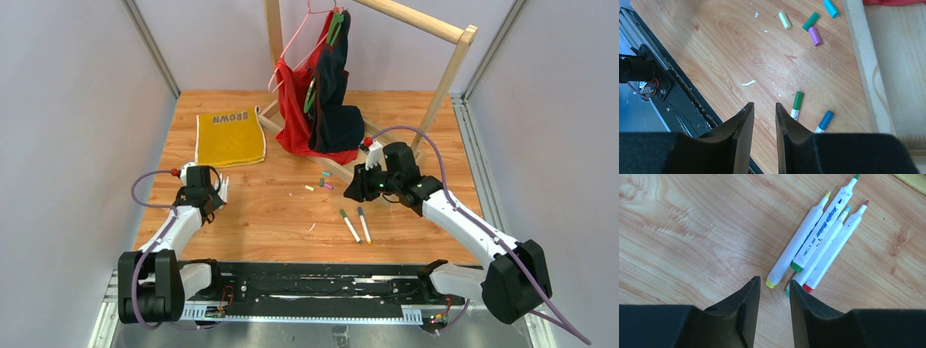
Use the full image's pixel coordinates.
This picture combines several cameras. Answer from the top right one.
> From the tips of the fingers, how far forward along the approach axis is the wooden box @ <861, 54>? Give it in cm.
6.5 centimeters
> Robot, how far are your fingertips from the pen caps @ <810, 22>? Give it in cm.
17.6 centimeters
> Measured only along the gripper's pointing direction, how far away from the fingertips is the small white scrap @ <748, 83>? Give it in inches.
5.0 inches
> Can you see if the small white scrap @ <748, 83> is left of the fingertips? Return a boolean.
true
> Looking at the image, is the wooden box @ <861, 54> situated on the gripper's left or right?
right
